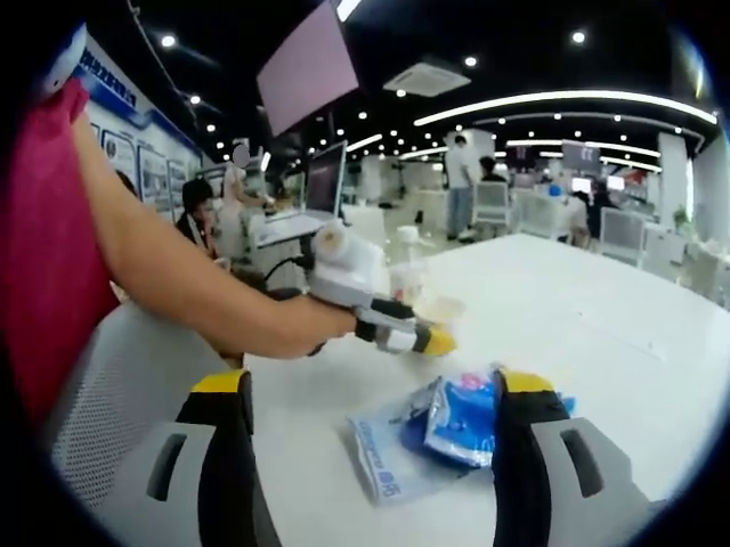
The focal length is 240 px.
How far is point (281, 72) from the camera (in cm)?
63.0
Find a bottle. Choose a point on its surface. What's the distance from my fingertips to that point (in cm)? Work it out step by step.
Where the fingertips would meet: at (390, 367), depth ≈ 12.8 cm
Bottle: at (408, 272), depth ≈ 36.2 cm
Forward = object depth − fingertip depth = 36.2 − 12.8 = 23.4 cm
Right of the fingertips ≈ 4.7 cm
Down from the fingertips ≈ -5.0 cm
Total distance = √(forward² + right² + down²) = √(23.4² + 4.7² + (-5.0)²) = 24.4 cm
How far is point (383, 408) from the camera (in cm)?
25.3
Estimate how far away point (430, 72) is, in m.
2.275
